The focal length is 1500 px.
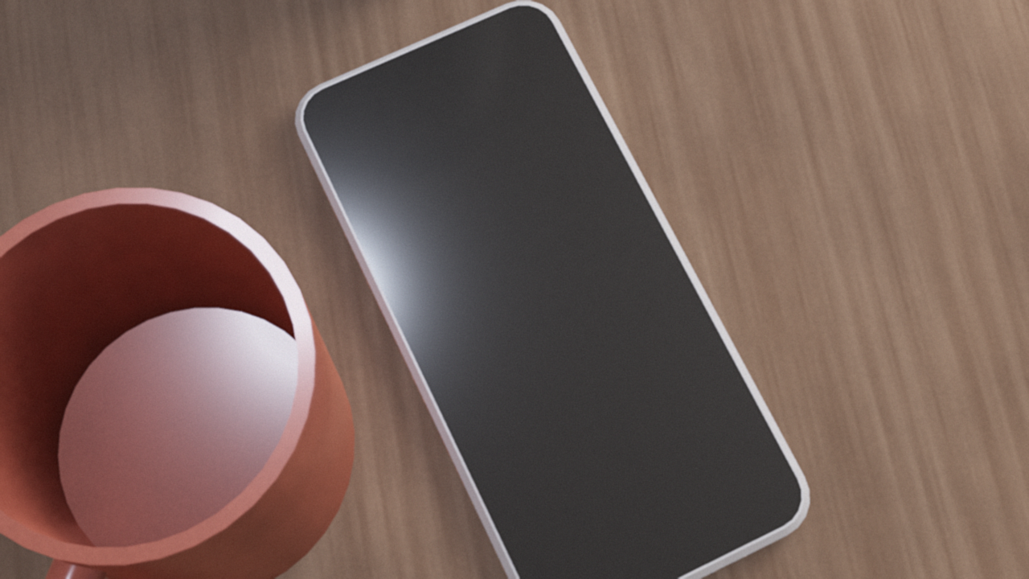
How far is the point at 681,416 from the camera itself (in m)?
0.334

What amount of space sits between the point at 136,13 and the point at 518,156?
103 mm

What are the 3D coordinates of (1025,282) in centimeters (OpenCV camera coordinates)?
(12.0, -0.2, 35.2)

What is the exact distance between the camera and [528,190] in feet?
1.143

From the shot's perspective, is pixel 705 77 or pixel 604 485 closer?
pixel 604 485

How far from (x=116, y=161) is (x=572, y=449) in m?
0.129

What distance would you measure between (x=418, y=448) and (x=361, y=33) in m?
0.104

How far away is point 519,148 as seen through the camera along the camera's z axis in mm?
351

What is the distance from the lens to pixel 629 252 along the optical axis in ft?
1.130

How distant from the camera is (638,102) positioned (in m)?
0.364

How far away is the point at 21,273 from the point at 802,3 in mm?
199

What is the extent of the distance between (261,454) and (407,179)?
7.1 cm

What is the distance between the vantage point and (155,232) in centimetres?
29.1

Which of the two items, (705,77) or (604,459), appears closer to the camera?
(604,459)

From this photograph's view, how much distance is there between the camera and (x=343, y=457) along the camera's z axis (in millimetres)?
321

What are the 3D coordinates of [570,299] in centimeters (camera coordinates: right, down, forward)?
(1.3, 0.2, 34.1)

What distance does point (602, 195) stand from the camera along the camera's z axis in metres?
0.348

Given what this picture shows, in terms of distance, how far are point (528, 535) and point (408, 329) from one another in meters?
0.054

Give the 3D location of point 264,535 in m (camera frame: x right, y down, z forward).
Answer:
(-0.048, 0.047, 0.286)

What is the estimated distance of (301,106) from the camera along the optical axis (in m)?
0.354
